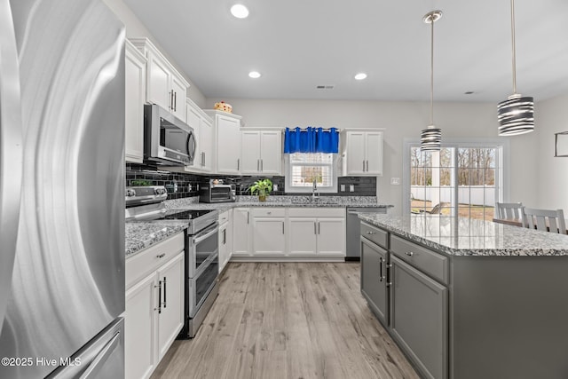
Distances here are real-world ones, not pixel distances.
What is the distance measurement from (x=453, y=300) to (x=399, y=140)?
4.13m

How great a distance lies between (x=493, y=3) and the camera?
7.72 feet

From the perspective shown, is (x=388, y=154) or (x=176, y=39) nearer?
(x=176, y=39)

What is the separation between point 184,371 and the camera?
177 cm

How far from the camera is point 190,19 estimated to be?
8.52ft

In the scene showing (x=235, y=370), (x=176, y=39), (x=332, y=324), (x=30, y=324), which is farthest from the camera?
(x=176, y=39)

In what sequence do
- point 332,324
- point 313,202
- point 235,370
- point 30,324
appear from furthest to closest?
point 313,202 → point 332,324 → point 235,370 → point 30,324

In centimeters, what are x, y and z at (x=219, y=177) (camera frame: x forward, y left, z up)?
(486, 113, 22)

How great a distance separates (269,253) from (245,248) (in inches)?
14.7

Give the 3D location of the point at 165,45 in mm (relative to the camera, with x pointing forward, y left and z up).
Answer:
(3080, 1317, 1598)

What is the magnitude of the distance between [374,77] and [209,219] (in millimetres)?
3039

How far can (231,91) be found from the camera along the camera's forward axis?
4559 mm

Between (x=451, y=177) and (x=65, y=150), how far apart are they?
18.5 feet

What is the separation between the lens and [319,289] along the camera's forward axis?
3.14m

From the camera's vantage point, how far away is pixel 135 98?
6.54ft

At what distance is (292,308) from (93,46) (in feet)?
8.26

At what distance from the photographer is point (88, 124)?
0.72 m

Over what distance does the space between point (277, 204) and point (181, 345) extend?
8.17 ft

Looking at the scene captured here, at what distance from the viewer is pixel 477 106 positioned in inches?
199

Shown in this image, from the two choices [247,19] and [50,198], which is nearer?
[50,198]

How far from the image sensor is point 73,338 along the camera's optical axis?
672mm

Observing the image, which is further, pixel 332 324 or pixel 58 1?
pixel 332 324

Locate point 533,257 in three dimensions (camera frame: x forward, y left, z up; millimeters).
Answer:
(1331, -1200, -328)
